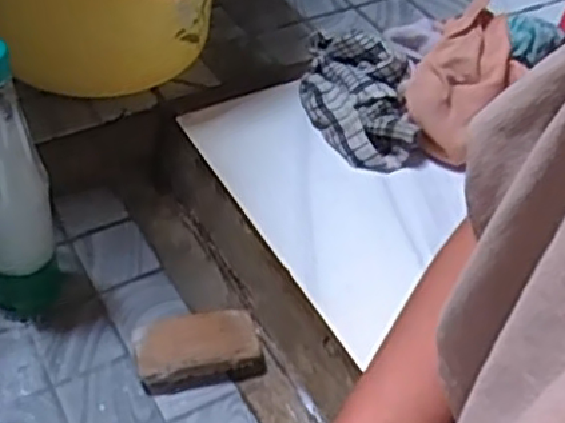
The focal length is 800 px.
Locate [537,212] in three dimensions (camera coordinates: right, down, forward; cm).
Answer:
(7.7, 0.0, 25.7)

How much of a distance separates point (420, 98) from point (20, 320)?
38.8 centimetres

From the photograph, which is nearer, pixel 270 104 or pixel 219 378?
pixel 219 378

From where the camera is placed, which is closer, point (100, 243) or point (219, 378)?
point (219, 378)

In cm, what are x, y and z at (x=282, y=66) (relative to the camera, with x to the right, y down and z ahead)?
(-0.1, -14.7, 80.2)

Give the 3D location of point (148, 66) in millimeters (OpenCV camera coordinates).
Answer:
(-128, -139, 745)

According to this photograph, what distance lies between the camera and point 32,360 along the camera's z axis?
63.1 centimetres

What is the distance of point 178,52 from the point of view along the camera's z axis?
2.434 feet

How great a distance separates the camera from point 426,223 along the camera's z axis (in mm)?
682

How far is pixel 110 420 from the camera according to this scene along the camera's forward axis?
0.606m

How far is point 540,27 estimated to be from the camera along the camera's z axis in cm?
74.2

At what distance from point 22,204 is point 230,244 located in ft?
0.649

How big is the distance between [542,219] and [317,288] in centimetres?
38.3

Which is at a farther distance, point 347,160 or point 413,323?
point 347,160

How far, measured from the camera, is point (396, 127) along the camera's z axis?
71.4 cm

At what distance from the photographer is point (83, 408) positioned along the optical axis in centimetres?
61.0

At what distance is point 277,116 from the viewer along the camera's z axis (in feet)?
2.449

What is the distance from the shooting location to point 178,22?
709 millimetres

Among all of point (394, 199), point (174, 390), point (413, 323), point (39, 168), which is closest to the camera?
point (413, 323)

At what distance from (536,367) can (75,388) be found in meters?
0.453

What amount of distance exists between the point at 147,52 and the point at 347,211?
23.8 cm

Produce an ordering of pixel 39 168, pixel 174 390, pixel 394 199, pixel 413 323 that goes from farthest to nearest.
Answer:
pixel 394 199 > pixel 174 390 > pixel 39 168 > pixel 413 323

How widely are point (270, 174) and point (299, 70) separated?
0.152 m
